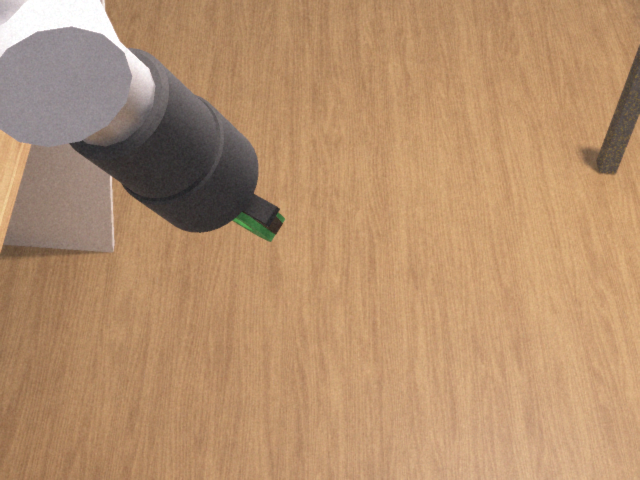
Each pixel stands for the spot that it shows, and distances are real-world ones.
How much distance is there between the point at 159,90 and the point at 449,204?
5.232ft

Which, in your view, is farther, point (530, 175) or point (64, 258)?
point (530, 175)

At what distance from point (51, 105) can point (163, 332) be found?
1.353 meters

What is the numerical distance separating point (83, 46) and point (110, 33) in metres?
0.018

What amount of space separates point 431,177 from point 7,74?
1743 mm

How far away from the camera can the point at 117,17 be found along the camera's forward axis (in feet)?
8.209

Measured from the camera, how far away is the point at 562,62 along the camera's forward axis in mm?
2559

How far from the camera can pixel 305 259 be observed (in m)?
2.033

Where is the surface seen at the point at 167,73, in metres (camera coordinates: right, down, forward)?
(-0.087, -0.095, 0.630)

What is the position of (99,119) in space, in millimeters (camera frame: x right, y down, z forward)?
(-113, -62, 568)

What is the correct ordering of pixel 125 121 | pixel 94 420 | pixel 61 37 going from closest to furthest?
pixel 61 37 < pixel 125 121 < pixel 94 420

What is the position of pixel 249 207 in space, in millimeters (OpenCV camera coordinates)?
(-46, -21, 722)

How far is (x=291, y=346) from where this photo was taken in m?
1.886

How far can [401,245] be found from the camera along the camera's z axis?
2.084m

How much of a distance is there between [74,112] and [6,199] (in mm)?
586

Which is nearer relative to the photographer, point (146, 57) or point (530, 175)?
point (146, 57)

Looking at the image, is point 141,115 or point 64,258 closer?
point 141,115

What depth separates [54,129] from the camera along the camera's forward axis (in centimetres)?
56.1

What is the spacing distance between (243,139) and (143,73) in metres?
0.117

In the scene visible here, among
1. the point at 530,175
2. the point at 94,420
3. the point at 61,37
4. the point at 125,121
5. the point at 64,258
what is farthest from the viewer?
the point at 530,175

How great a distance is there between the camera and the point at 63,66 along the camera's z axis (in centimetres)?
53.7

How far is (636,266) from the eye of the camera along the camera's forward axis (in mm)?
2110

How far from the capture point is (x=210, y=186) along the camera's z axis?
680 mm
